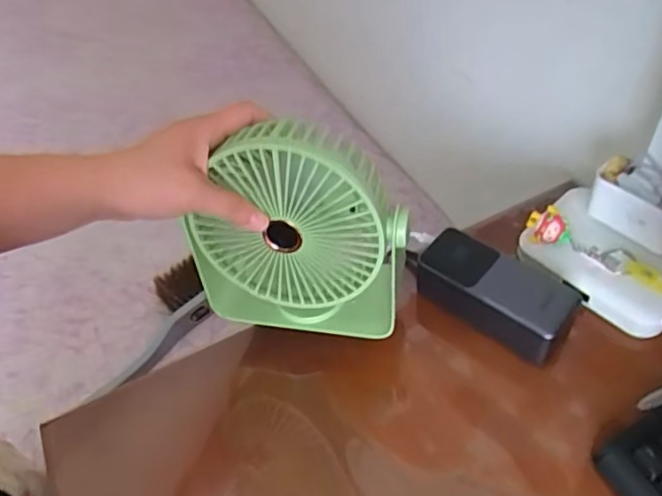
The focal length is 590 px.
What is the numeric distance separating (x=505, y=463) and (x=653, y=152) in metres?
0.27

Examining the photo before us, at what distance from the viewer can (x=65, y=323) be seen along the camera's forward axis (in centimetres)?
92.8

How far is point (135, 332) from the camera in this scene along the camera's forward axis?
2.988 ft

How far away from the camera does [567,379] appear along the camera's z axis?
1.542ft

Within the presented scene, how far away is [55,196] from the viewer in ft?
1.20

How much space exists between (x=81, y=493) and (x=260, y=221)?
0.928 feet

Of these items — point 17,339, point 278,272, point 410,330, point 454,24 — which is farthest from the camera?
point 17,339

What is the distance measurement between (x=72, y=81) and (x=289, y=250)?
49.73 inches

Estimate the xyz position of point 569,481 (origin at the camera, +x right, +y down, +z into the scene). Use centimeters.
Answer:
(17.2, 16.9, 42.2)

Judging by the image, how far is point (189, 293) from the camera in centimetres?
88.9

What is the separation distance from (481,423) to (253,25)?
117.2 centimetres

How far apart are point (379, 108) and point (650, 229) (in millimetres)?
511

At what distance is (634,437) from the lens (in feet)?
1.39

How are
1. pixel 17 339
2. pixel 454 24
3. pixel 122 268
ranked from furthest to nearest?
pixel 122 268 → pixel 17 339 → pixel 454 24

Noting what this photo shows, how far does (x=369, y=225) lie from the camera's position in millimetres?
398

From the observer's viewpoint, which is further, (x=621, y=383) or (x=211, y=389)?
(x=211, y=389)

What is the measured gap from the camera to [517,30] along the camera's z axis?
0.70 m

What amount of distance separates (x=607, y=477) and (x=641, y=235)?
8.01 inches

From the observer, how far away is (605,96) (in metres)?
0.75

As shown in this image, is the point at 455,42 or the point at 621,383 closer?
the point at 621,383

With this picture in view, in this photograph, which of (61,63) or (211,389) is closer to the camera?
(211,389)

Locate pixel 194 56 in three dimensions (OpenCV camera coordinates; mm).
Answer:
(-326, -458, 1397)

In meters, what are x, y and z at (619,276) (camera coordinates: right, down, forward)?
(0.247, 0.025, 0.503)
